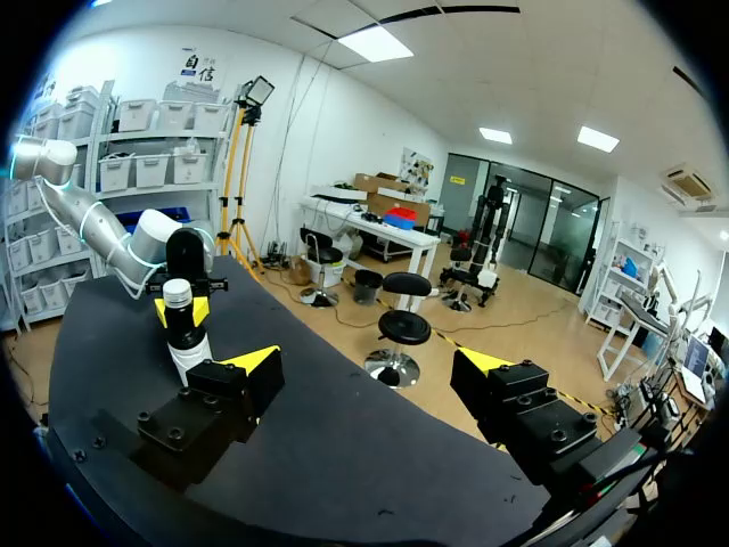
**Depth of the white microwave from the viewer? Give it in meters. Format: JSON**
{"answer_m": null}

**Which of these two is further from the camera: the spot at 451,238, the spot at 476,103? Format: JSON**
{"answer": "spot at 451,238"}

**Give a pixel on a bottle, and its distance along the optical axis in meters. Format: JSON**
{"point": [182, 343], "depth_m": 0.23}

